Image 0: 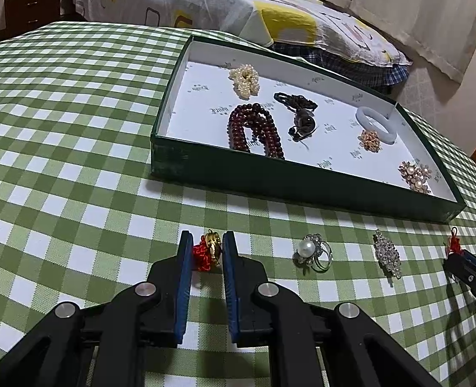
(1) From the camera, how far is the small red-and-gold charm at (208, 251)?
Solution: 5.2 in
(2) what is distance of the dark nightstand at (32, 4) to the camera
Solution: 40.0 in
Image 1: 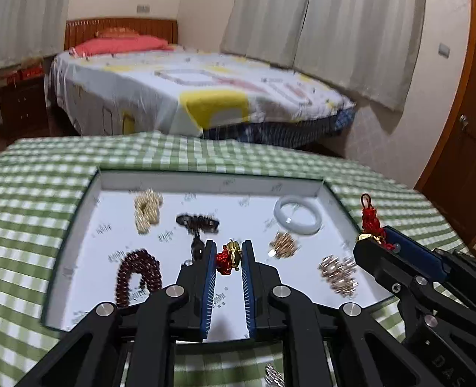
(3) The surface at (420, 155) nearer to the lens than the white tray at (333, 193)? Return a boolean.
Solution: False
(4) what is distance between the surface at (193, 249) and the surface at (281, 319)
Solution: 6.6 in
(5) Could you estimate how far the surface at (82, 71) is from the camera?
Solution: 32.4 in
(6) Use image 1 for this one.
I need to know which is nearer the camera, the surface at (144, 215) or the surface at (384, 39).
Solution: The surface at (144, 215)
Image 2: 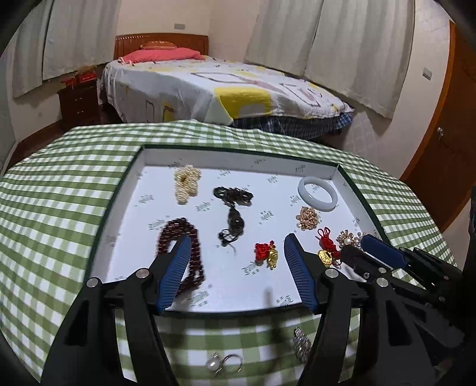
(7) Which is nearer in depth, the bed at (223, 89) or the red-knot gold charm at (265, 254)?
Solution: The red-knot gold charm
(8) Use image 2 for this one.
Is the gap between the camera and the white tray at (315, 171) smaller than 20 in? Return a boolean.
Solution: True
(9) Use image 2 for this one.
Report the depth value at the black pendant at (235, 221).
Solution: 7.6 in
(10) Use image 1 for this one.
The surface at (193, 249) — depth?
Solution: 8.8 in
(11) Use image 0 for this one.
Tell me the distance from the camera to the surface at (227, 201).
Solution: 6.8 in
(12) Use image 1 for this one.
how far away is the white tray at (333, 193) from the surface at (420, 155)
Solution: 60.0 in
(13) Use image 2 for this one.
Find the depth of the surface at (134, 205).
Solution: 7.7 in
